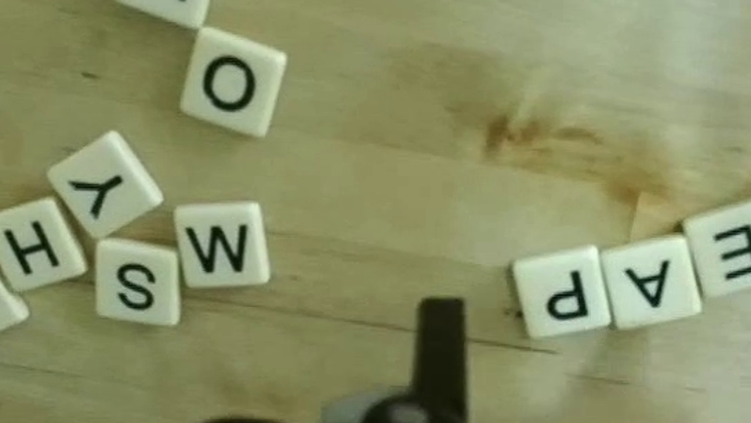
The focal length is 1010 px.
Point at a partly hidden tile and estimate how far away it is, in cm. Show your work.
Position in the image: (35, 248)
Edges: (20, 205), (46, 284)
Size in the image = √((46 - 20)² + (284 - 205)²) = 83 px
Real size ≈ 1.9 cm
Distance = focal length · real size / size in the image = 1010 · 1.9 / 83 = 23.1 cm
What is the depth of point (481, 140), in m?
0.214
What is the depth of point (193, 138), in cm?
21.9
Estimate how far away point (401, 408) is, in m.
0.124
